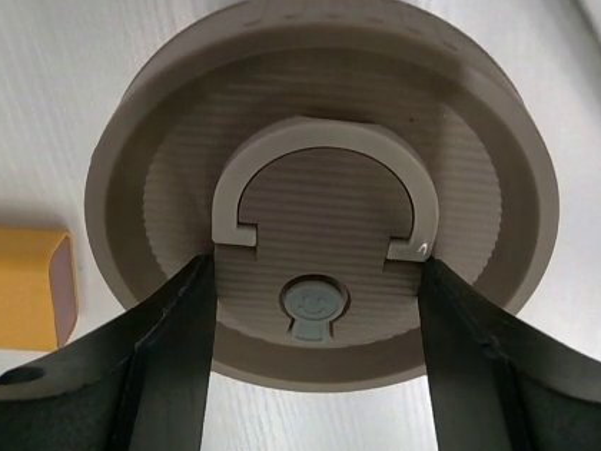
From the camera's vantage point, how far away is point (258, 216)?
5.22 inches

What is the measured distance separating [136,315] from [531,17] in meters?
0.183

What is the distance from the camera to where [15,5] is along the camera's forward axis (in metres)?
0.203

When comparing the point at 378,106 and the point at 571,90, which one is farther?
the point at 571,90

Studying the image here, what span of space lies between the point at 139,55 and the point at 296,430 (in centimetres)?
21.2

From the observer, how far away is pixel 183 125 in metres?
0.124

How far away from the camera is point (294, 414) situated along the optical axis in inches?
12.07

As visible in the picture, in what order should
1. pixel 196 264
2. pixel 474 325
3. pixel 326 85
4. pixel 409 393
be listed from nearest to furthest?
1. pixel 474 325
2. pixel 326 85
3. pixel 196 264
4. pixel 409 393

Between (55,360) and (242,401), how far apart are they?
230mm

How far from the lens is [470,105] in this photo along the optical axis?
11.5 cm

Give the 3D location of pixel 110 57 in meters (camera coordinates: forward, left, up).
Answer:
(0.212, 0.072, 0.064)

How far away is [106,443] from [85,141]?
0.182 m

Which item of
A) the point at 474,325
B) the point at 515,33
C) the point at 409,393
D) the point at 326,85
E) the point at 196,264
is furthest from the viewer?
the point at 409,393

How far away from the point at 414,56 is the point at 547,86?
0.449 ft

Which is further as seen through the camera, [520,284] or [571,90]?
[571,90]

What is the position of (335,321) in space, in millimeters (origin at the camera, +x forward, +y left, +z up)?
(152, -10, -26)

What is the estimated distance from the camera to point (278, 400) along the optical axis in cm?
30.1

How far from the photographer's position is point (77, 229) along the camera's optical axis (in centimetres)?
24.9

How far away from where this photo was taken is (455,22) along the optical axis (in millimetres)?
206

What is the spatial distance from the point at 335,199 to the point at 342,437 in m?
0.225

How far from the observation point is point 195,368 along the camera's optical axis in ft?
0.371

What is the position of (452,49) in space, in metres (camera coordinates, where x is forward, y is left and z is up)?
(0.108, -0.030, 0.035)
